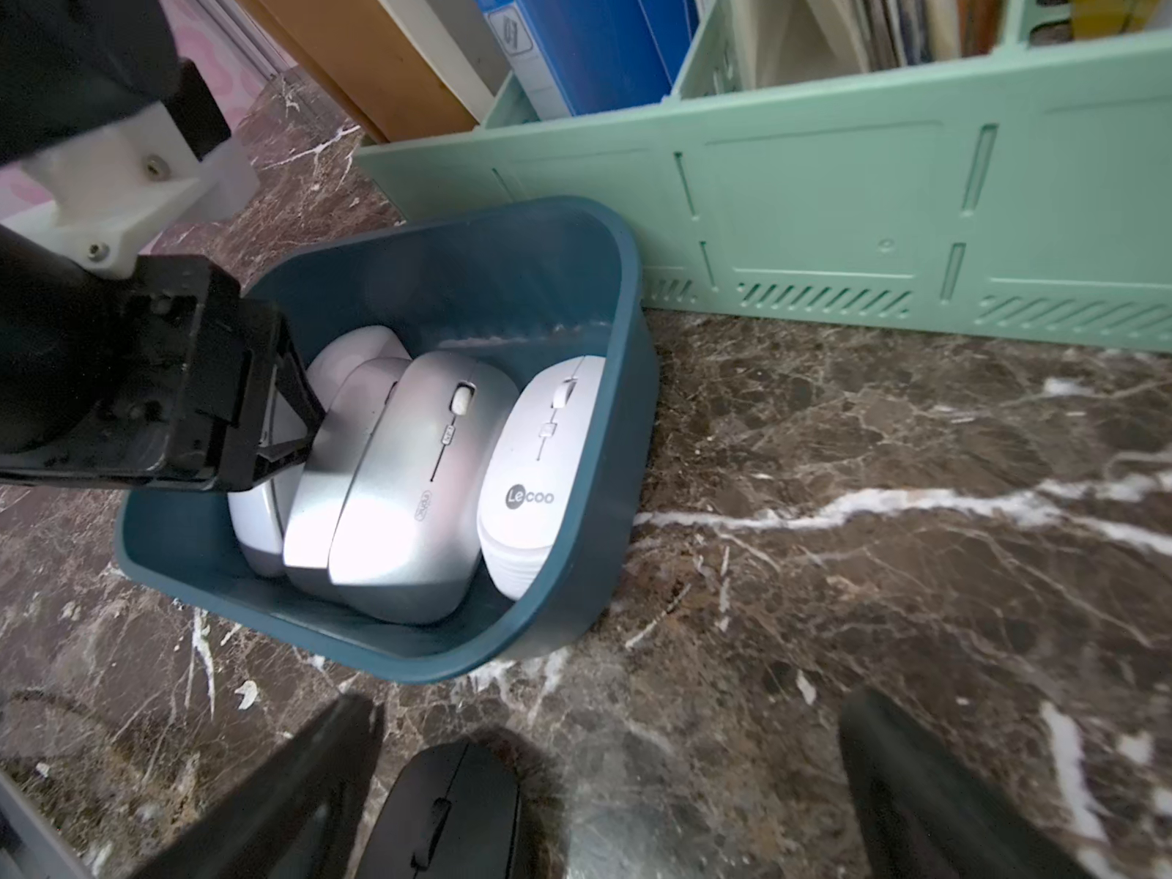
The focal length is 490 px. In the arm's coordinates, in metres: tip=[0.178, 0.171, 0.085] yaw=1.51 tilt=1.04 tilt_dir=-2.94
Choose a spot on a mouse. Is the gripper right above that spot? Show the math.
Mouse: pixel (453, 822)
Spot straight below the gripper: (702, 733)
Offset right in the image ≈ -0.077 m
Offset up in the image ≈ -0.024 m
Image right, in the arm's axes = (cos(yaw), sin(yaw)) = (cos(1.51), sin(1.51)) = (0.061, 0.998)
Image up, in the arm's axes = (-sin(yaw), cos(yaw)) = (-0.998, 0.061)
Move = offset right * image right + offset up * image up = -0.077 * (0.061, 0.998) + (-0.024) * (-0.998, 0.061) = (0.019, -0.078) m
New position = tip + move = (0.178, 0.171) + (0.019, -0.078) = (0.197, 0.093) m
Length of the move = sqrt(0.019^2 + (-0.078)^2) = 0.080 m
Lined up (within 0.02 m)? 0.080 >= 0.02, so no
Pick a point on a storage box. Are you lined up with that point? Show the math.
Storage box: pixel (512, 285)
Spot straight below the gripper: (702, 733)
Offset right in the image ≈ -0.065 m
Offset up in the image ≈ 0.171 m
Image right, in the arm's axes = (cos(yaw), sin(yaw)) = (cos(1.51), sin(1.51)) = (0.061, 0.998)
Image up, in the arm's axes = (-sin(yaw), cos(yaw)) = (-0.998, 0.061)
Move = offset right * image right + offset up * image up = -0.065 * (0.061, 0.998) + 0.171 * (-0.998, 0.061) = (-0.175, -0.054) m
New position = tip + move = (0.178, 0.171) + (-0.175, -0.054) = (0.003, 0.117) m
Length of the move = sqrt((-0.175)^2 + (-0.054)^2) = 0.183 m
Lined up (within 0.02 m)? 0.183 >= 0.02, so no
